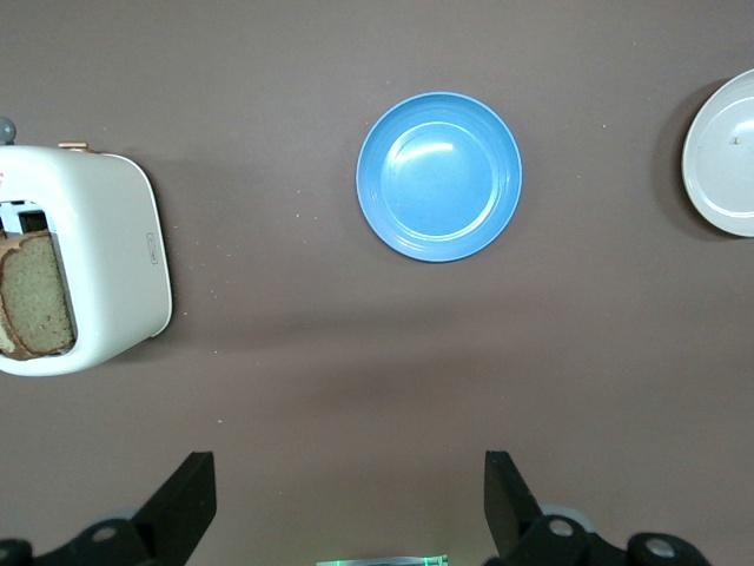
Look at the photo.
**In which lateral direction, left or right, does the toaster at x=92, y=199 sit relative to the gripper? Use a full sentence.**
The toaster at x=92, y=199 lies to the gripper's left.

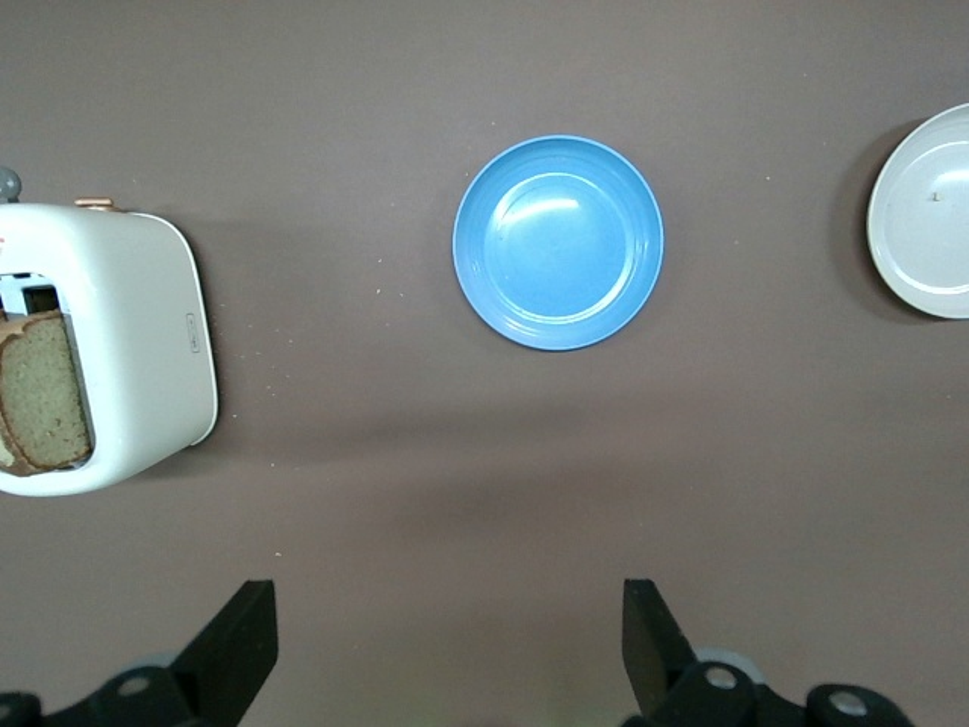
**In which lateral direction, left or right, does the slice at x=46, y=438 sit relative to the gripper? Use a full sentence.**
The slice at x=46, y=438 lies to the gripper's left.

